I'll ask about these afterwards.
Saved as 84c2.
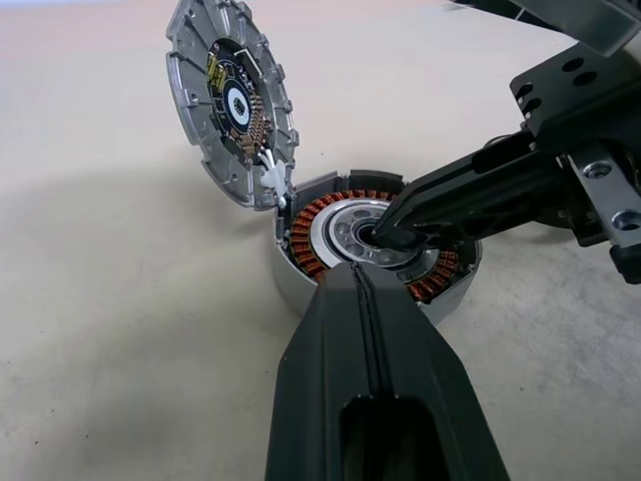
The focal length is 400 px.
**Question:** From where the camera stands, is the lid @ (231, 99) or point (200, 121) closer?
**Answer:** point (200, 121)

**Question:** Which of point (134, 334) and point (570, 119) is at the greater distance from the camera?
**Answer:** point (134, 334)

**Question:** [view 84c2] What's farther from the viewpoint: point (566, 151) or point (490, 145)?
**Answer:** point (490, 145)

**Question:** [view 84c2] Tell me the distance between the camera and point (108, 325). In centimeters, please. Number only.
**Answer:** 15.9

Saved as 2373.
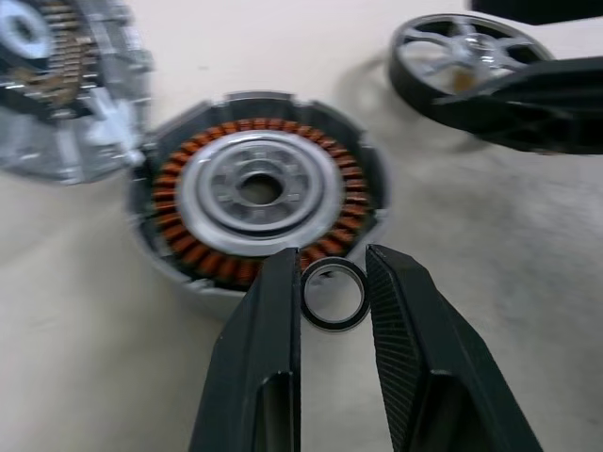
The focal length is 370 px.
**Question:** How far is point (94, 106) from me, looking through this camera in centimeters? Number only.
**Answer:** 11.8

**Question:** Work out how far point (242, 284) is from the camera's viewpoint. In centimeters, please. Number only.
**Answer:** 11.8

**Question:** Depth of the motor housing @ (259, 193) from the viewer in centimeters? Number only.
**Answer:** 14.4

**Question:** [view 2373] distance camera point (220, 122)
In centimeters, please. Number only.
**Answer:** 15.5

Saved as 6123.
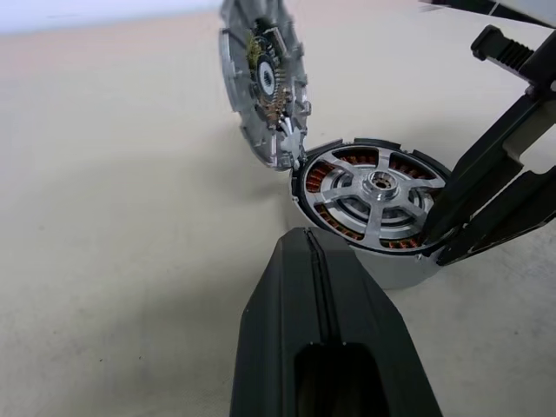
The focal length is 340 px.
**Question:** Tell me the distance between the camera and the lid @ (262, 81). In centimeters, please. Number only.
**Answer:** 16.3

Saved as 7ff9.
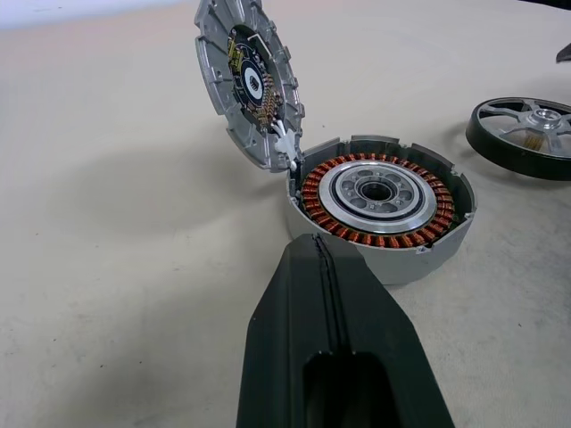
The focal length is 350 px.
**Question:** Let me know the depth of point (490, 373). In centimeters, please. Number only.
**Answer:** 12.9

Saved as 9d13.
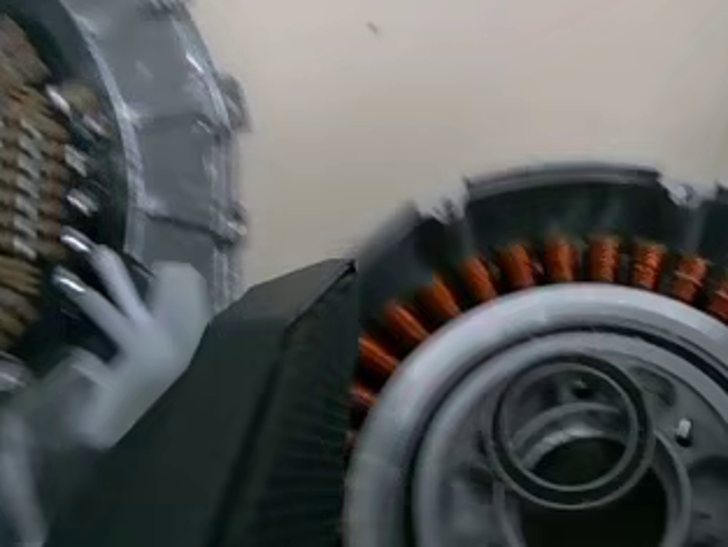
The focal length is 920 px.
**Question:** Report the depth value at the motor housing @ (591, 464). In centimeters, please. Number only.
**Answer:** 11.5

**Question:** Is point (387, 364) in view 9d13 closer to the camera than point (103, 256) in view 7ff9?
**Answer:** yes

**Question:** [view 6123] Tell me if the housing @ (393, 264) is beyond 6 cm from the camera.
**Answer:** yes

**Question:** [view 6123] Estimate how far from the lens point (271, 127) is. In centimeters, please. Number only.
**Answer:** 16.5

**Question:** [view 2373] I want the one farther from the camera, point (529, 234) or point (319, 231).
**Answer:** point (529, 234)

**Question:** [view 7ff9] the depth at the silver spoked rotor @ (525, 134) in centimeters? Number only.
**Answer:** 21.5

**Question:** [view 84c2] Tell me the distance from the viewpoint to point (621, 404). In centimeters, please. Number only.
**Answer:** 14.6

